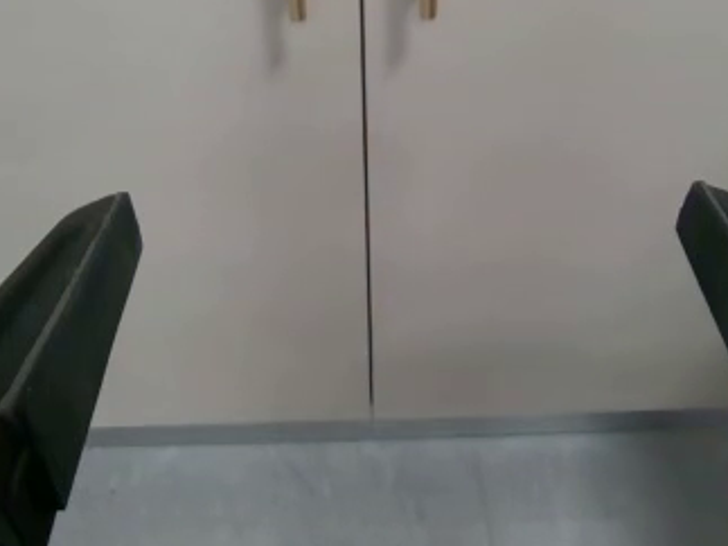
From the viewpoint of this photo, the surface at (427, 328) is 0.648 m away.
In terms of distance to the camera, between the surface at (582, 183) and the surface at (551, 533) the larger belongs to the surface at (551, 533).
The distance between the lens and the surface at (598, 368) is 0.698 m.
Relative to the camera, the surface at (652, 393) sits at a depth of 0.727 m.
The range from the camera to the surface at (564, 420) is 0.839 m.
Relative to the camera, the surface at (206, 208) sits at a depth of 0.546 m.
